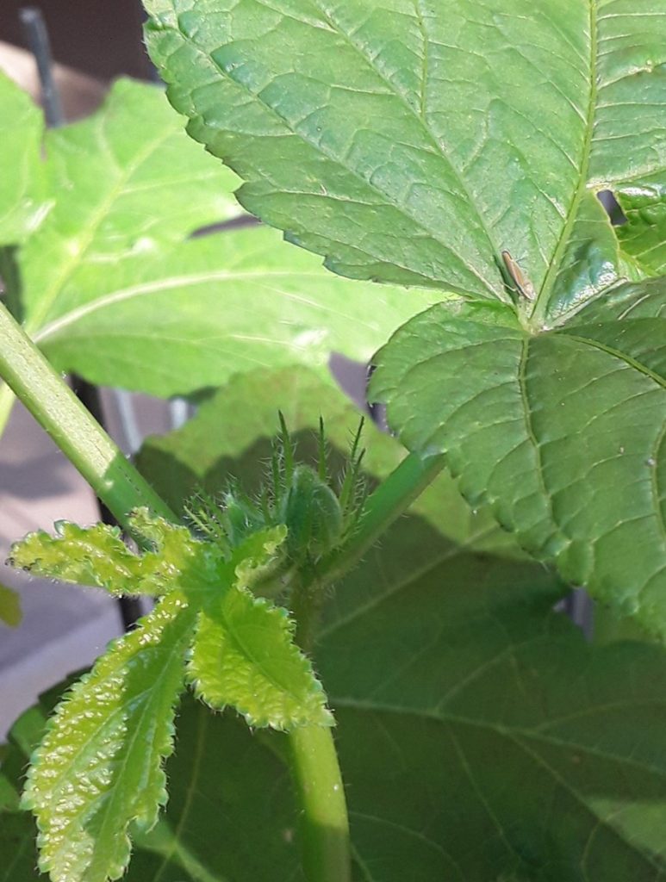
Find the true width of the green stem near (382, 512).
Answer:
Something like 6 mm.
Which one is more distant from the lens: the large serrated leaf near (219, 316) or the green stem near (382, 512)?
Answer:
The large serrated leaf, by depth.
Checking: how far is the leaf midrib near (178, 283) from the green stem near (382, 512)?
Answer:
Around 142 mm, point to point.
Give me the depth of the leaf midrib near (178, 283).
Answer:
Depth: 388 mm.
